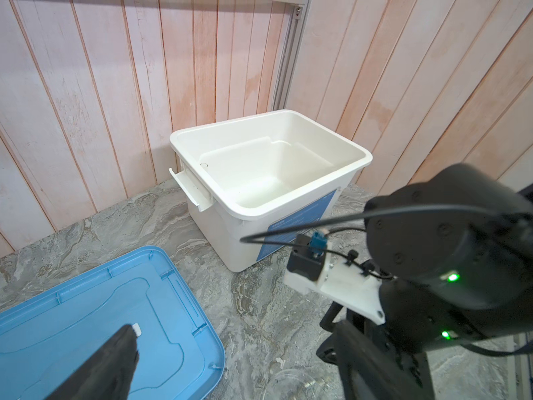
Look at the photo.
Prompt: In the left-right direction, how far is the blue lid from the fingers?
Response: 0.285 m left

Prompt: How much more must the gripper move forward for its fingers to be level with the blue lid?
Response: 0.119 m

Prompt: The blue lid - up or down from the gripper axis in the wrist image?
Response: down

